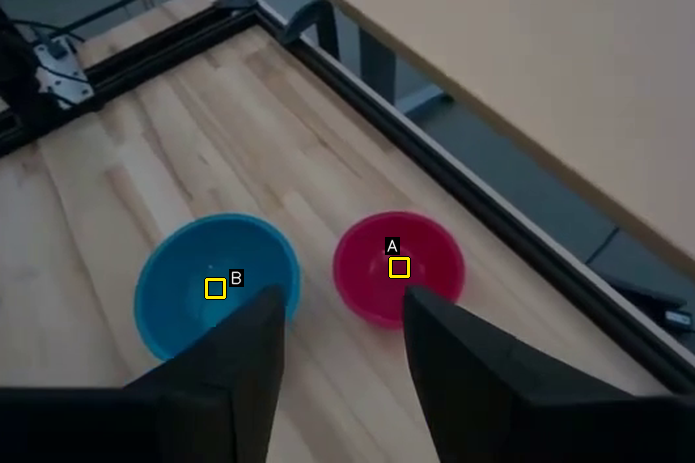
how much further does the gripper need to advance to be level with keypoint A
28.3 cm.
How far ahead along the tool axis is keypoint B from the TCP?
29.6 cm.
